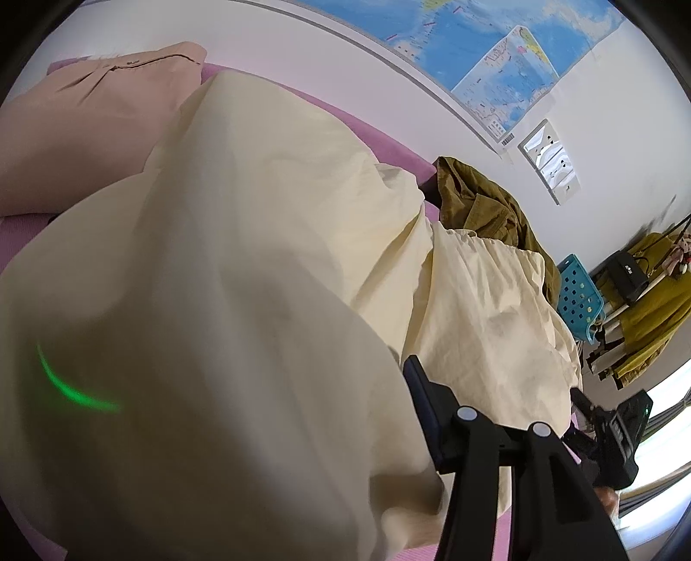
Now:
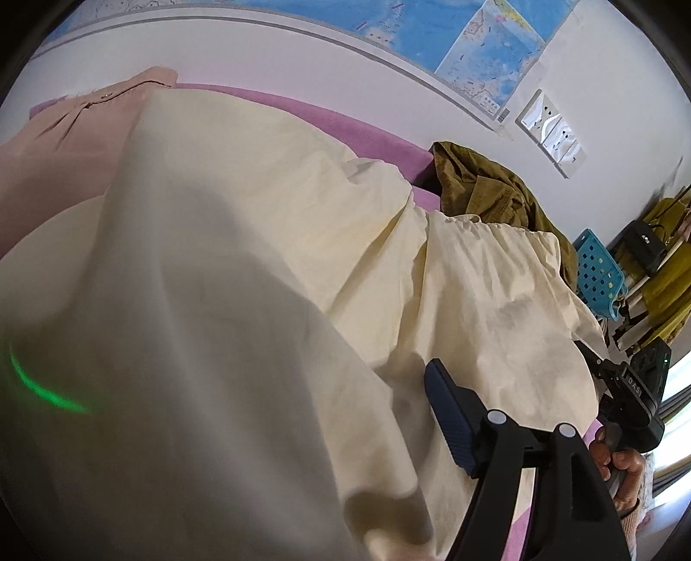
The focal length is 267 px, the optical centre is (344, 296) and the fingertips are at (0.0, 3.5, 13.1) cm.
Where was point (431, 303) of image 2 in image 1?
[437, 307]
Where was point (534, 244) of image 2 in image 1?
[522, 261]
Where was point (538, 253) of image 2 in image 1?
[525, 270]
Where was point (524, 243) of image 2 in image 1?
[514, 260]
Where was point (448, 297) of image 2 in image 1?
[451, 303]
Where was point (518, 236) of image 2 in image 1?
[510, 253]
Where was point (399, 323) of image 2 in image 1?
[412, 320]
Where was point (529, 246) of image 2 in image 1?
[518, 263]
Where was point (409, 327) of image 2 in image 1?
[420, 324]
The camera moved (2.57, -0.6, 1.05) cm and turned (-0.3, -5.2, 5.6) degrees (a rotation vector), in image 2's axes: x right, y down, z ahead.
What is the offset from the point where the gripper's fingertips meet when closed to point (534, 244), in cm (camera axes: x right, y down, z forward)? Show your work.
Match in image 1: (522, 261)
Lens distortion: too large to triangulate
Depth by eye ≈ 25.0 cm
Right of the camera ≈ 22.2 cm
Down from the camera ≈ -6.2 cm
Offset = (right, down, depth) − fingertips = (22.2, -6.2, 25.0) − (0.0, 3.5, 13.1) = (22.2, -9.7, 11.9) cm
Between the fingers? no
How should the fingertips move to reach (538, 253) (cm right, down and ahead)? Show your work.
Match in image 1: (525, 270)
Lens distortion: too large to triangulate
Depth by eye ≈ 24.5 cm
Right of the camera ≈ 22.3 cm
Down from the camera ≈ -5.0 cm
Offset = (right, down, depth) − fingertips = (22.3, -5.0, 24.5) − (0.0, 3.5, 13.1) = (22.3, -8.5, 11.4) cm
Between the fingers? no
